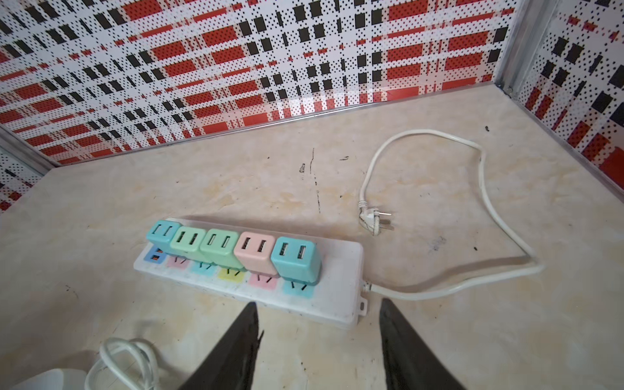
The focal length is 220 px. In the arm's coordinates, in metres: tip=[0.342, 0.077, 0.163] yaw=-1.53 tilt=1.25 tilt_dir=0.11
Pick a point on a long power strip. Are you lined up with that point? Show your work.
Long power strip: at (340, 270)
Going straight down, the gripper lands at: (348, 370)
Offset right in the picture ≈ 0.004 m
Offset up in the picture ≈ 0.074 m
Picture right, in the arm's axes = (cos(yaw), sin(yaw)) = (cos(-1.53), sin(-1.53)) = (0.041, -0.999)
Picture up, in the arm's axes = (-sin(yaw), cos(yaw)) = (0.999, 0.041)
Move = offset right × picture right + offset up × picture up = 0.004 × (0.041, -0.999) + 0.074 × (0.999, 0.041) = (0.074, -0.001) m
Target = tip + move = (0.342, 0.077) + (0.074, -0.001) = (0.416, 0.076) m
Distance to move = √(0.074² + (-0.001)²) = 0.074 m
Lined up (within 0.02 m)? 0.074 ≥ 0.02, so no
